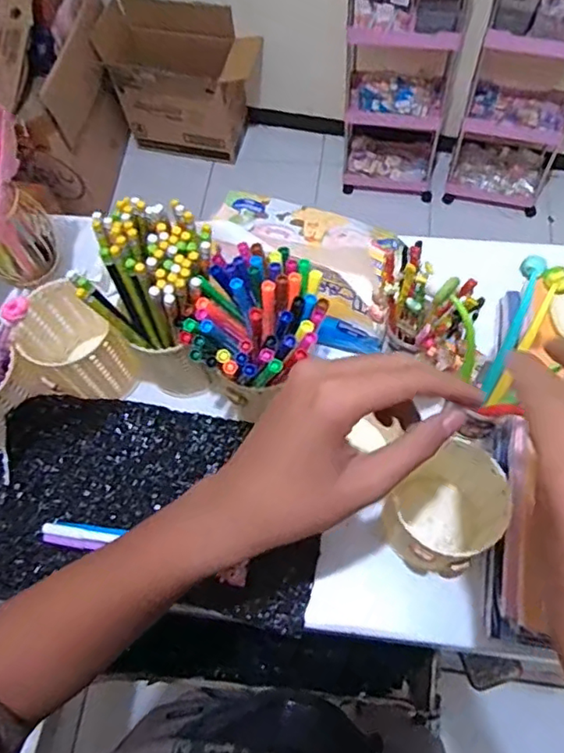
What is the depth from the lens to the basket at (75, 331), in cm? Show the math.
Opposite edges: (29, 294), (127, 396)
Physical size across the view: about 13.0 cm
Size in the image = sqrt((127 - 29)^2 + (396 - 294)^2) = 141 px
Focal length: about 580 px
Depth = focal length * physical size / size in the image = 580 * 13.0 / 141 = 53.5 cm
